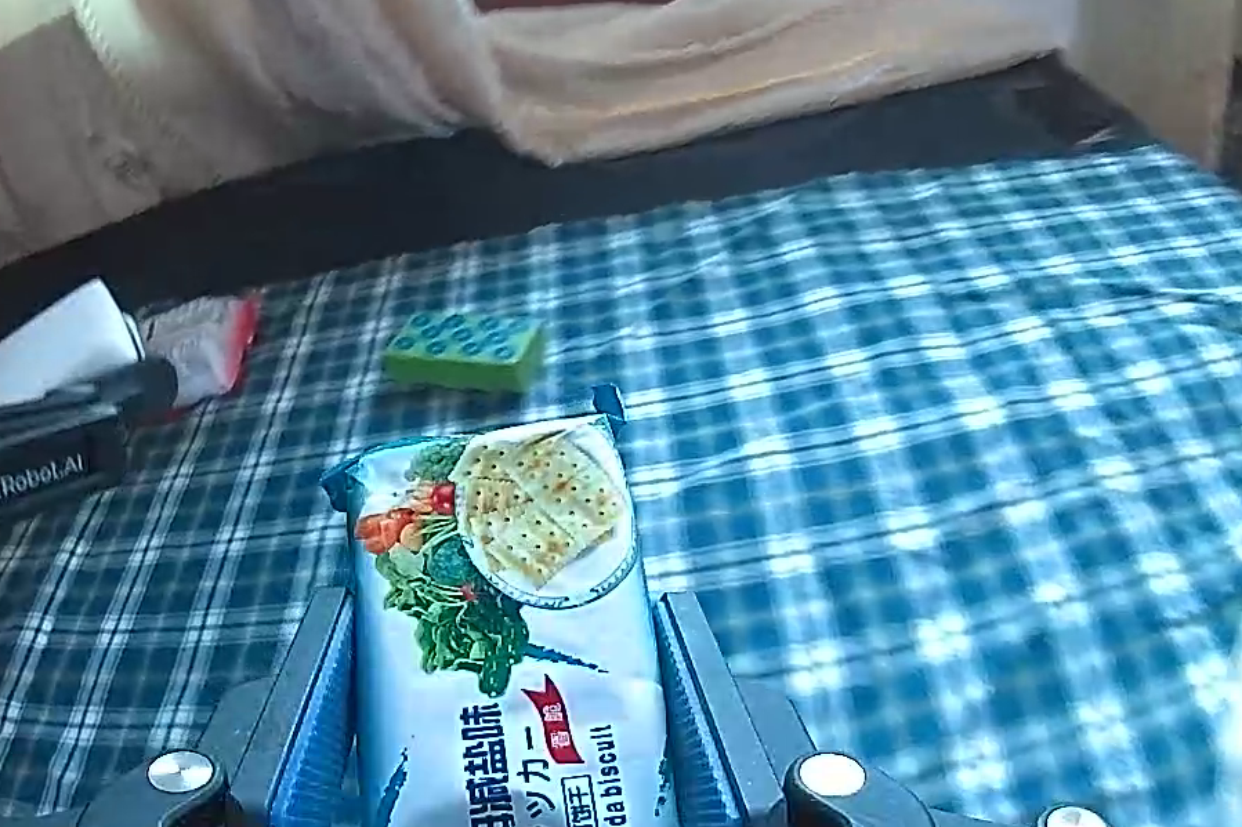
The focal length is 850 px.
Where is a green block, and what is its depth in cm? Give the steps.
Position in the image: (466, 352)
Edges: (388, 343), (543, 358)
Size in the image = √((543 − 388)² + (358 − 343)²) = 156 px
True size ≈ 6.3 cm
Distance = focal length × true size ÷ size in the image = 850 × 6.3 ÷ 156 = 34.3 cm
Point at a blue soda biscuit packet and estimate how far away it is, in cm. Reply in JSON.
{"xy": [514, 697], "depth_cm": 9.8}
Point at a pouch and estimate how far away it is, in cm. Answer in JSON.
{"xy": [210, 338], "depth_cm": 36.6}
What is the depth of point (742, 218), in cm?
38.2
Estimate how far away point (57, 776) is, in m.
0.229
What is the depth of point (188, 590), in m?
0.283
